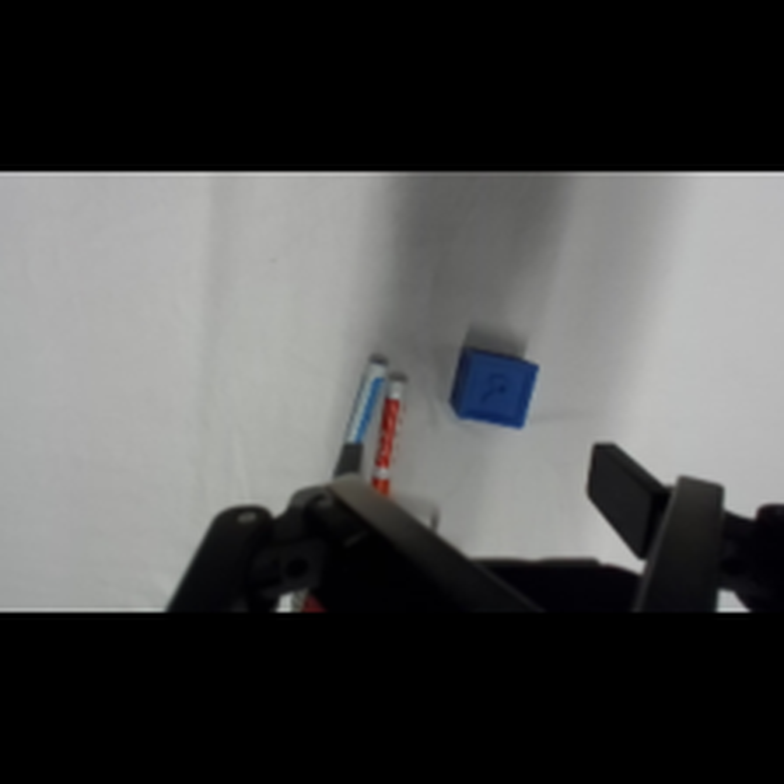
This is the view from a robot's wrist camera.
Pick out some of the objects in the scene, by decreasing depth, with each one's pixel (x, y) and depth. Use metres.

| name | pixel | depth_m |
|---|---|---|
| red marker | [393, 397] | 0.378 |
| blue marker | [372, 386] | 0.376 |
| blue cube | [488, 386] | 0.335 |

